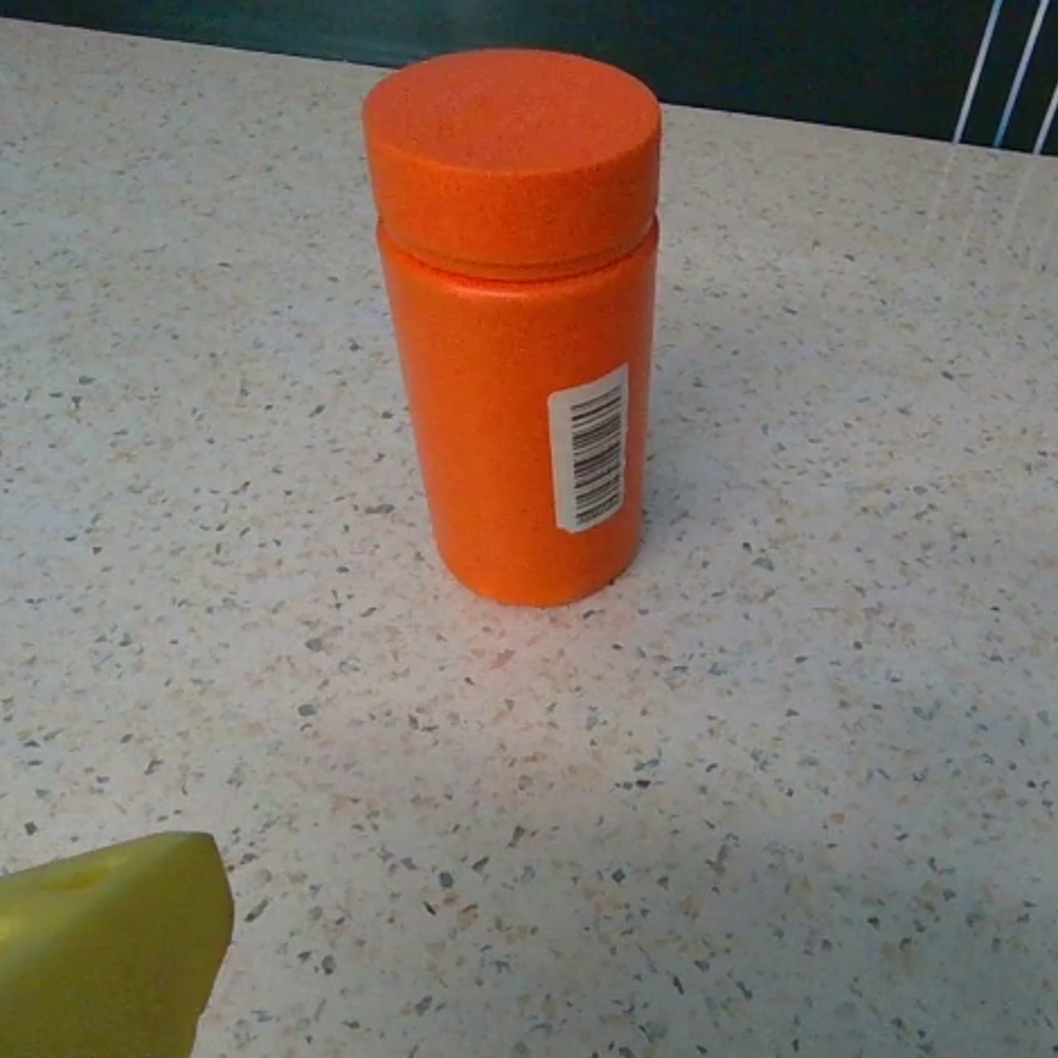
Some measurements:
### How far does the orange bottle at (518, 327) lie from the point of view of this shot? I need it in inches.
6.0 inches.

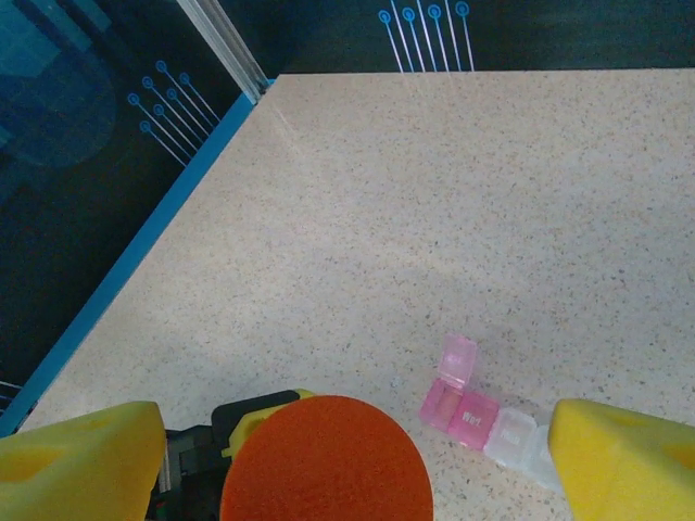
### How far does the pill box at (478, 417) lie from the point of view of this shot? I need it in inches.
12.9 inches.

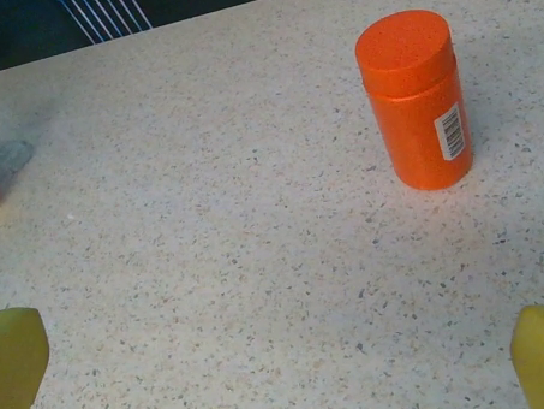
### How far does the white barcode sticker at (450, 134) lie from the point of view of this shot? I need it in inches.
10.8 inches.

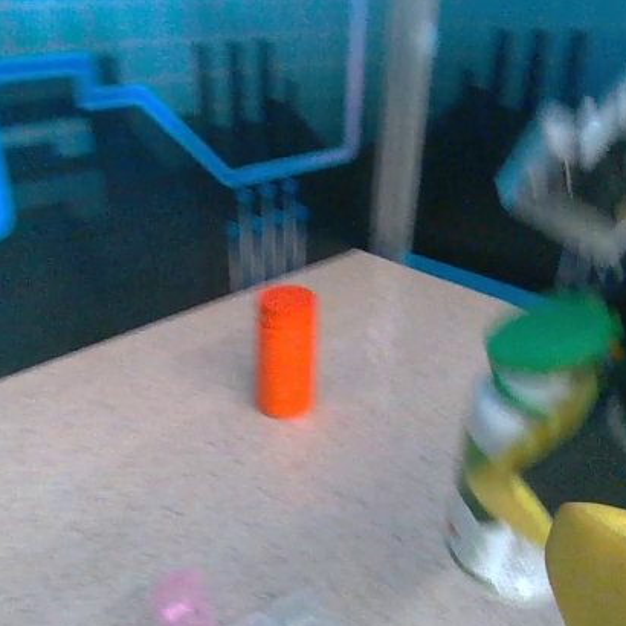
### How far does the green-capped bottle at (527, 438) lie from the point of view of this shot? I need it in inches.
7.3 inches.

